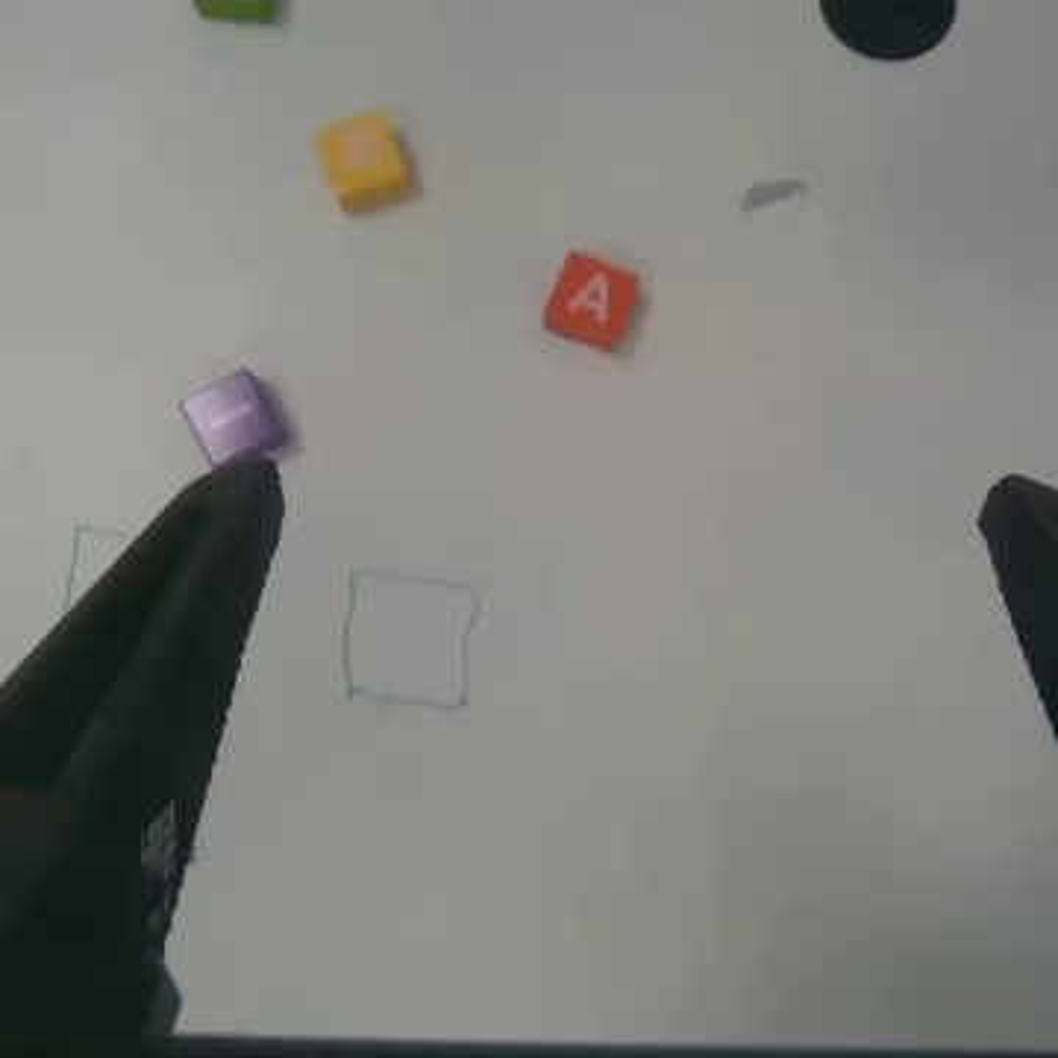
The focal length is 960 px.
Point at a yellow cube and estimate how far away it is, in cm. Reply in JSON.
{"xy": [365, 163], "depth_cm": 37.8}
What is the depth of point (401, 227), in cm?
39.3
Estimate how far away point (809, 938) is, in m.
0.361
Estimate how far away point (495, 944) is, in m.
0.360
